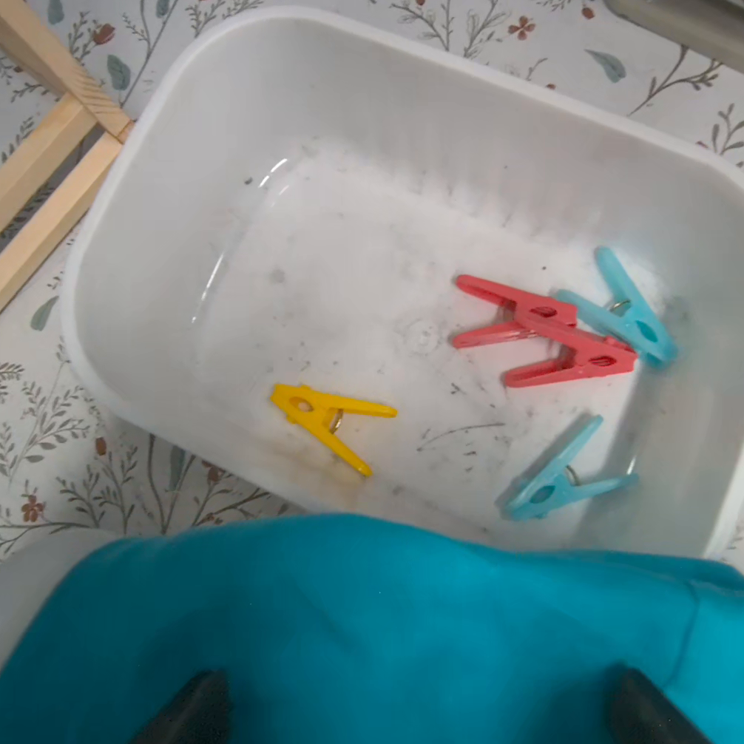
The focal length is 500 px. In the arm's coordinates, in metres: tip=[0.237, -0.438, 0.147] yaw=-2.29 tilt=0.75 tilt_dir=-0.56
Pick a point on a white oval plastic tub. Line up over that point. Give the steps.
White oval plastic tub: at (338, 165)
Spot straight below the gripper: (460, 618)
Offset right in the picture ≈ -0.054 m
Offset up in the picture ≈ 0.208 m
Picture right, in the arm's axes = (cos(yaw), sin(yaw)) = (cos(-2.29), sin(-2.29)) = (-0.659, -0.752)
Picture up, in the arm's axes = (-sin(yaw), cos(yaw)) = (0.752, -0.659)
Move = offset right × picture right + offset up × picture up = -0.054 × (-0.659, -0.752) + 0.208 × (0.752, -0.659) = (0.192, -0.096) m
New position = tip + move = (0.237, -0.438) + (0.192, -0.096) = (0.429, -0.534) m
Distance to move = √(0.192² + (-0.096)²) = 0.215 m
Lined up before moving (within 0.02 m)? 0.215 ≥ 0.02, so no
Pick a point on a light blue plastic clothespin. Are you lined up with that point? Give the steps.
Light blue plastic clothespin: at (550, 489)
Spot straight below the gripper: (460, 618)
Offset right in the picture ≈ 0.041 m
Offset up in the picture ≈ 0.050 m
Picture right, in the arm's axes = (cos(yaw), sin(yaw)) = (cos(-2.29), sin(-2.29)) = (-0.659, -0.752)
Picture up, in the arm's axes = (-sin(yaw), cos(yaw)) = (0.752, -0.659)
Move = offset right × picture right + offset up × picture up = 0.041 × (-0.659, -0.752) + 0.050 × (0.752, -0.659) = (0.011, -0.064) m
New position = tip + move = (0.237, -0.438) + (0.011, -0.064) = (0.248, -0.502) m
Distance to move = √(0.011² + (-0.064)²) = 0.065 m
Lined up (within 0.02 m)? 0.065 ≥ 0.02, so no
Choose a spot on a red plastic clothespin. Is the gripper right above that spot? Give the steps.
Red plastic clothespin: at (540, 310)
Spot straight below the gripper: (460, 618)
Offset right in the picture ≈ 0.042 m
Offset up in the picture ≈ 0.126 m
Picture right, in the arm's axes = (cos(yaw), sin(yaw)) = (cos(-2.29), sin(-2.29)) = (-0.659, -0.752)
Picture up, in the arm's axes = (-sin(yaw), cos(yaw)) = (0.752, -0.659)
Move = offset right × picture right + offset up × picture up = 0.042 × (-0.659, -0.752) + 0.126 × (0.752, -0.659) = (0.067, -0.115) m
New position = tip + move = (0.237, -0.438) + (0.067, -0.115) = (0.304, -0.553) m
Distance to move = √(0.067² + (-0.115)²) = 0.133 m
Lined up (within 0.02 m)? 0.133 ≥ 0.02, so no
